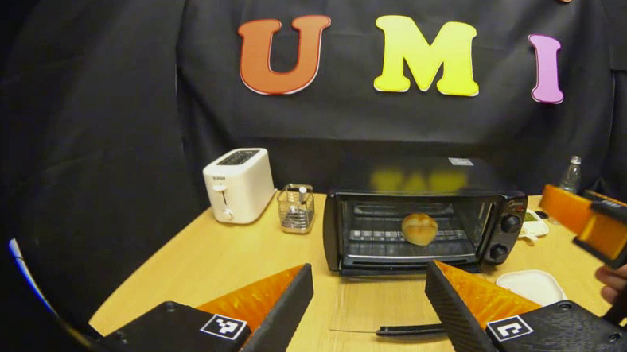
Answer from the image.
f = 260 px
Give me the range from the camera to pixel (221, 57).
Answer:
72.8 cm
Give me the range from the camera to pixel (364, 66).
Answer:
67.6 cm
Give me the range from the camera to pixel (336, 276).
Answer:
42.7 cm
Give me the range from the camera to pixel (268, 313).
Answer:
9.5 cm
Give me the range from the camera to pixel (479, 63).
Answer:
60.3 cm
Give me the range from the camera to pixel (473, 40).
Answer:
58.2 cm
